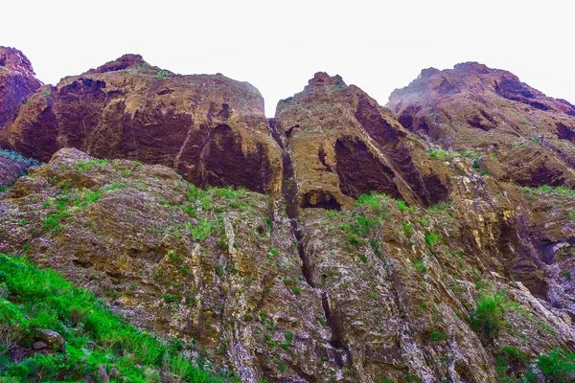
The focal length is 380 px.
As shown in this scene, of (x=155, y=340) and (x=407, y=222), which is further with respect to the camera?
(x=407, y=222)

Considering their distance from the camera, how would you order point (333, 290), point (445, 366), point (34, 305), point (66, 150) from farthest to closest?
point (66, 150) > point (333, 290) > point (445, 366) > point (34, 305)

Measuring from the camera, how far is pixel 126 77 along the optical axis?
94.5 feet

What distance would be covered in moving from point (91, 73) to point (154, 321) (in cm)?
2566

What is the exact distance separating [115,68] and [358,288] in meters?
28.5

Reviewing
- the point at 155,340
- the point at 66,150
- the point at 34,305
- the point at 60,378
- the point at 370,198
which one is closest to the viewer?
the point at 60,378

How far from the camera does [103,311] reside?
10.9m

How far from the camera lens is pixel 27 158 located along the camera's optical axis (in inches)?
877

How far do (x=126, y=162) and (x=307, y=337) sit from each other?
1317 centimetres

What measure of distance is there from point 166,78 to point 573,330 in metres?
29.6

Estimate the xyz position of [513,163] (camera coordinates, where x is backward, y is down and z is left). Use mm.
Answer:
(-28484, -2130, -17001)

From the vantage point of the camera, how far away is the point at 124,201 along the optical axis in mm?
15750

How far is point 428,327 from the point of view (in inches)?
554

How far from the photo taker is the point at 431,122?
123 feet

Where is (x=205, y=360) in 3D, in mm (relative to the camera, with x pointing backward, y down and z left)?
(-11516, 5151, 2495)

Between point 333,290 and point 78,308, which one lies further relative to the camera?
point 333,290

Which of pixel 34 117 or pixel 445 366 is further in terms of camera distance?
pixel 34 117

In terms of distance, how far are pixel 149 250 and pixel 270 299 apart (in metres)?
4.97

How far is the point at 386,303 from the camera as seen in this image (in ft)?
49.9

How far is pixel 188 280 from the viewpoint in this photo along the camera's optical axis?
45.2 ft

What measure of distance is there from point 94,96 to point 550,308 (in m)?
30.3

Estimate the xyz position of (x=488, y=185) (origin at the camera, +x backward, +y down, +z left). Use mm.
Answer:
(-24828, -409, -13183)

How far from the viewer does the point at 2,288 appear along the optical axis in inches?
339
